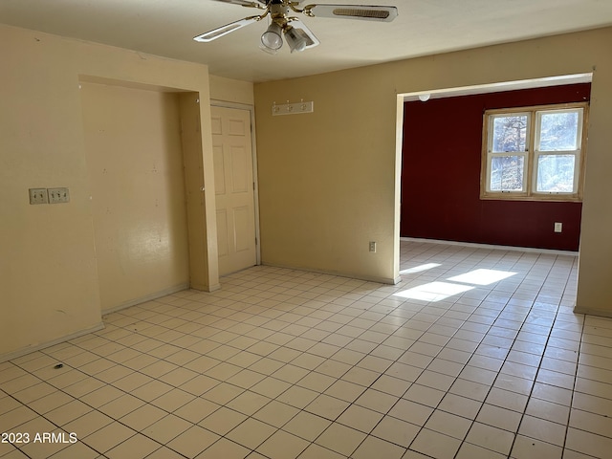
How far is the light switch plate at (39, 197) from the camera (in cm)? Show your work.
Edge pixels: (29, 196), (47, 196)
True size: about 13.8 cm
Apparent size = 47 - 29 = 18 px
Focal length: about 410 px
Distance = focal length * true size / apparent size = 410 * 13.8 / 18 = 314.3 cm
